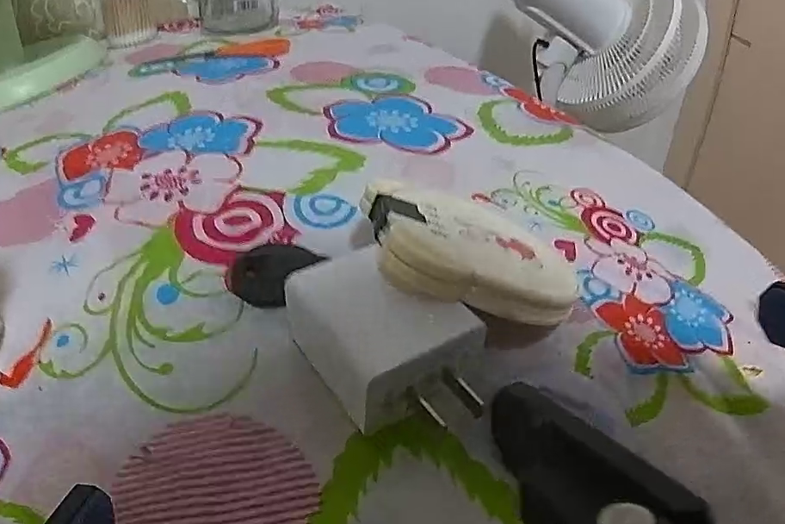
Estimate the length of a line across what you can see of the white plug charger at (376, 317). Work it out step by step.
Physical span ≈ 4.7 cm
Edges: (333, 258), (429, 387)
Apparent span = sqrt((429 - 333)^2 + (387 - 258)^2) = 161 px
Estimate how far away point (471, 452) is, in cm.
13.8
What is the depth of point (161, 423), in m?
0.15
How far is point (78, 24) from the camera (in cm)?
48.2
